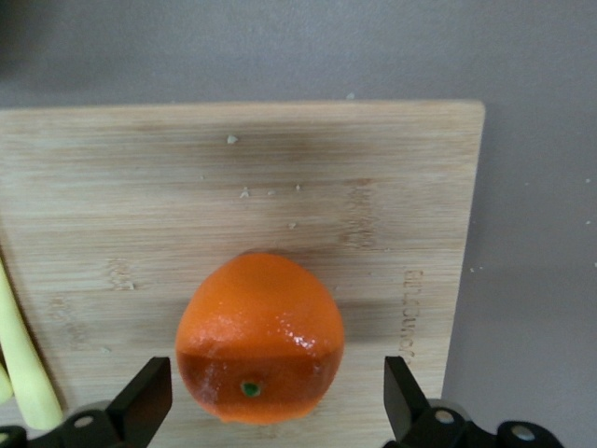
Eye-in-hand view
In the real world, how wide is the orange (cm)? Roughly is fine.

7 centimetres

